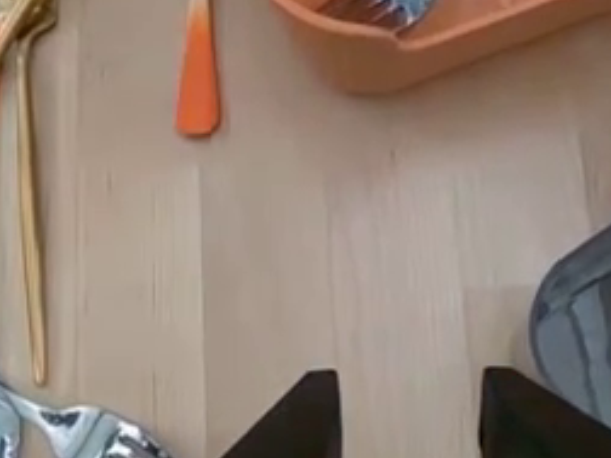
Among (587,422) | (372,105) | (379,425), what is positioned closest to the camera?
(587,422)

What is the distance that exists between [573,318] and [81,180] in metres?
0.188

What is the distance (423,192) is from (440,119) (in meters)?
0.029

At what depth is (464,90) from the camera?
0.299 metres

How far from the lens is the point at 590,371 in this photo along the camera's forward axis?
26.7 centimetres

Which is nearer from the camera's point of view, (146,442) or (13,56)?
(146,442)

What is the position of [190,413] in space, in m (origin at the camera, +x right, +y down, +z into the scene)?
(-0.041, 0.066, 0.278)

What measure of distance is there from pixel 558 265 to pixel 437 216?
0.047m

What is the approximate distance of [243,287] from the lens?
28.7 centimetres

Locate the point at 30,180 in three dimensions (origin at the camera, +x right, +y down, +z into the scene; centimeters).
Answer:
(-10.3, -1.8, 30.2)

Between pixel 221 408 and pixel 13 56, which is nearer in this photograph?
pixel 221 408

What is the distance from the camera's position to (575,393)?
0.265m

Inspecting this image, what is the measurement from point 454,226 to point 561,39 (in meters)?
0.084

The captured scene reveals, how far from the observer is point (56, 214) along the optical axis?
300mm

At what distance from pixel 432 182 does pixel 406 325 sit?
0.054m

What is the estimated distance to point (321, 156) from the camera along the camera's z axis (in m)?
0.297

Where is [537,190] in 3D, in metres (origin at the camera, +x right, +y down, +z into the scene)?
(0.085, -0.014, 0.288)

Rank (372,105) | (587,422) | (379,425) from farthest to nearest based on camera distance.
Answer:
1. (372,105)
2. (379,425)
3. (587,422)

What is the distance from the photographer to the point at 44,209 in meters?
0.301

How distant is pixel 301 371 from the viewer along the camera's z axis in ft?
0.913

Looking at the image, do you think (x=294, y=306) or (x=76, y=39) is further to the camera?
(x=76, y=39)

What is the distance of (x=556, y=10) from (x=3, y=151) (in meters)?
0.208

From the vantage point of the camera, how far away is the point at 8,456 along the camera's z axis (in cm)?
27.8
